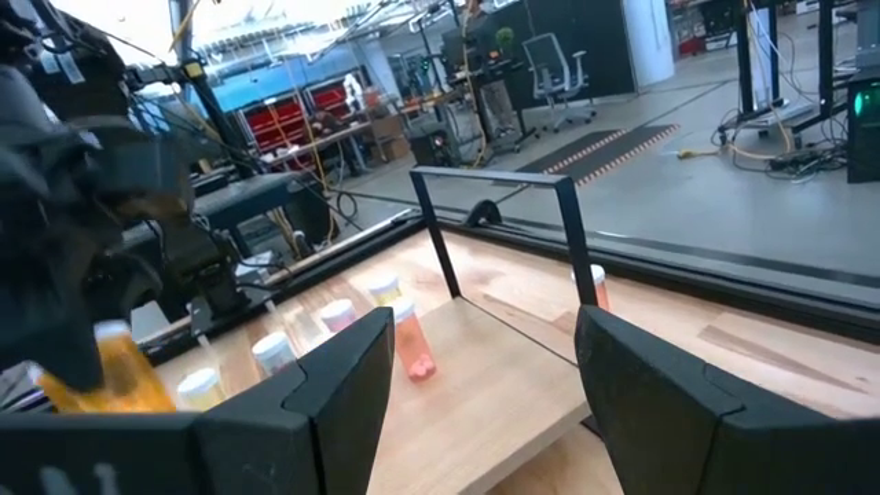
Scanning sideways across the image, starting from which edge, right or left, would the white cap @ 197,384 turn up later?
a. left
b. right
b.
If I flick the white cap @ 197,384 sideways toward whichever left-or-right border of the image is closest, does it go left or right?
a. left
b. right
a.
